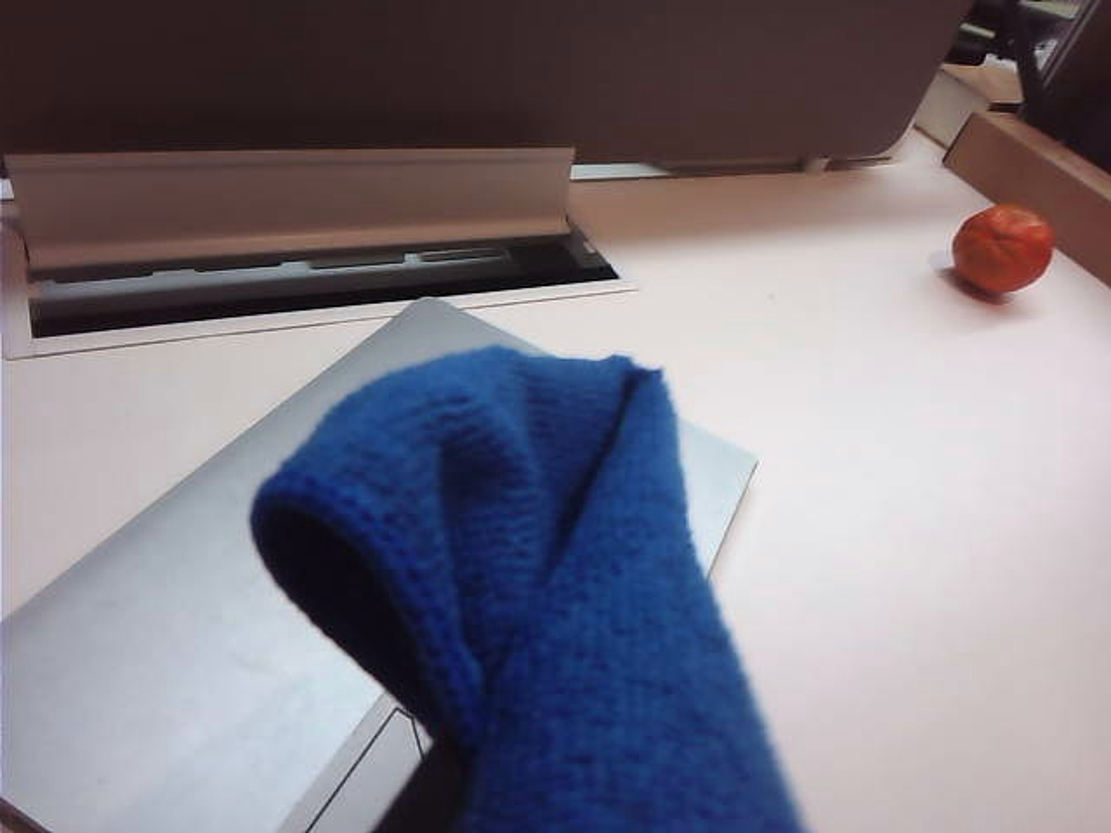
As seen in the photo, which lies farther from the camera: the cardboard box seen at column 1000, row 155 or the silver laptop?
the cardboard box
